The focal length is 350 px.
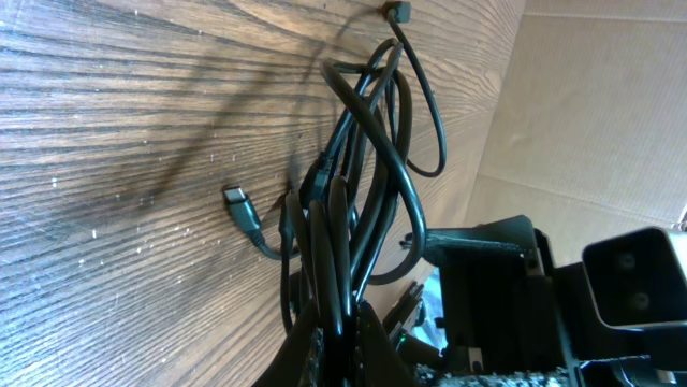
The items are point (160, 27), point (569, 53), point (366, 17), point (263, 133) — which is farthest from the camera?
point (569, 53)

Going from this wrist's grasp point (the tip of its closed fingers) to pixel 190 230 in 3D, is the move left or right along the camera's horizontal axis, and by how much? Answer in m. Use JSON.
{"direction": "left", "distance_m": 0.068}

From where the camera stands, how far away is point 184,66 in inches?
5.12

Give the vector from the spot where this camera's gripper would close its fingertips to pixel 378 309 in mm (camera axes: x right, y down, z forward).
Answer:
(47, 123, 379)

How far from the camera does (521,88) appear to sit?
0.826m

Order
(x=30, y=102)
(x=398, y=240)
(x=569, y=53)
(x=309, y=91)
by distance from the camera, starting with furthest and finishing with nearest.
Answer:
(x=569, y=53), (x=398, y=240), (x=309, y=91), (x=30, y=102)

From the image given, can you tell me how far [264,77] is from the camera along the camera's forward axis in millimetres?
167

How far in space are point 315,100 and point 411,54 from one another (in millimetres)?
116

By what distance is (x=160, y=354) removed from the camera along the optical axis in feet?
0.533

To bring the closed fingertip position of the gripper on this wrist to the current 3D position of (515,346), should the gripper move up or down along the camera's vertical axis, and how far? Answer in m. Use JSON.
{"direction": "down", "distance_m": 0.054}

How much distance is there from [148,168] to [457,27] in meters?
0.385

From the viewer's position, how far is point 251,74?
6.28 inches

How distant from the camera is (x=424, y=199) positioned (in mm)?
513

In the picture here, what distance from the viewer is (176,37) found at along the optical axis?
0.408 ft

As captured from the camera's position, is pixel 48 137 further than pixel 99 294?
No

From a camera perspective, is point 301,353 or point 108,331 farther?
point 108,331

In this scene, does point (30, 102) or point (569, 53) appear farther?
point (569, 53)

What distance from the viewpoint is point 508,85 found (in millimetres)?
837

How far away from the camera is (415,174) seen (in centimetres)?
43.9

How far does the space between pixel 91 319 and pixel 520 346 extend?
20.9 centimetres

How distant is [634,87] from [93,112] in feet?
3.084

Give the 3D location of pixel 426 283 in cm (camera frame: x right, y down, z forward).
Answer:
(16.9, 18.3, 71.8)

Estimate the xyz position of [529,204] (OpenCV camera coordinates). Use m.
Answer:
(0.468, 0.027, 0.879)

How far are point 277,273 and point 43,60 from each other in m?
0.166

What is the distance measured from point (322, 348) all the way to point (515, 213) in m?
0.936

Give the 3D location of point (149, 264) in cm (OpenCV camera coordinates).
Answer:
(-8.0, 2.9, 14.3)

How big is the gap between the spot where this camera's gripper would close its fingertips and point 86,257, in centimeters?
9.3
